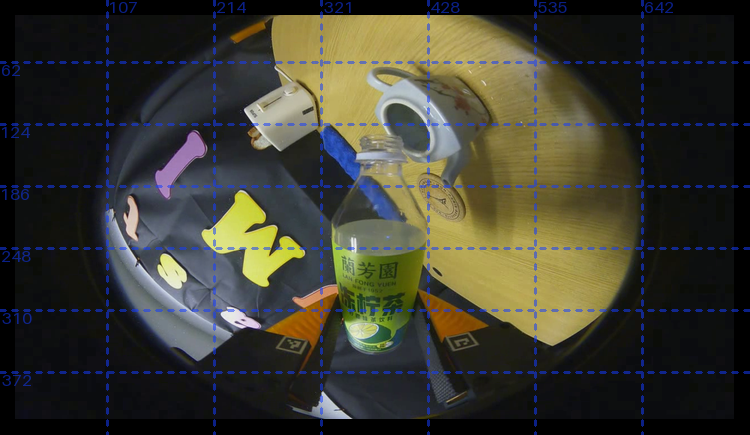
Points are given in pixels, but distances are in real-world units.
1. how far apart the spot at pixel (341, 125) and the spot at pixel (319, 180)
Roughly 0.250 m.
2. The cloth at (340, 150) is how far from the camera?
The cloth at (340, 150) sits about 0.430 m away.
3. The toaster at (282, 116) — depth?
0.292 m.
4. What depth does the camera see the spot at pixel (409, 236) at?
Around 0.092 m.
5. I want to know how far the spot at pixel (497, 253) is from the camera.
Its depth is about 0.243 m.
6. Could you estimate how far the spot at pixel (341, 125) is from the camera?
Roughly 0.358 m.
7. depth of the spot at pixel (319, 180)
Around 0.563 m.
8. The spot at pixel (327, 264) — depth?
0.647 m, roughly.
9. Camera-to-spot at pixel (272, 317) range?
I'd estimate 0.647 m.
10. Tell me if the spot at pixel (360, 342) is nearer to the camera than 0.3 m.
yes
